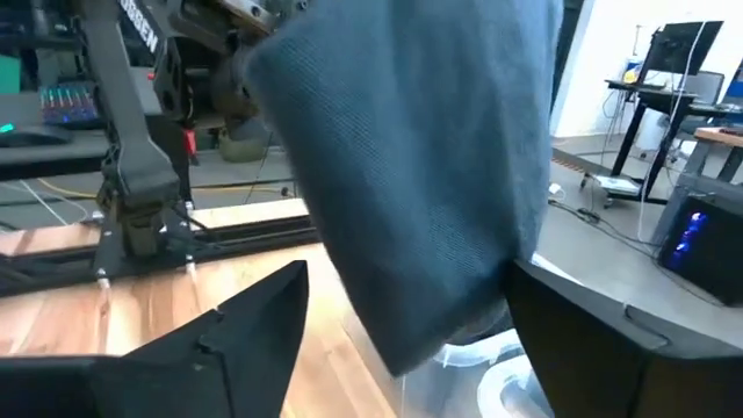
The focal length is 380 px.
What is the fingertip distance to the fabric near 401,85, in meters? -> About 0.053 m straight-line.
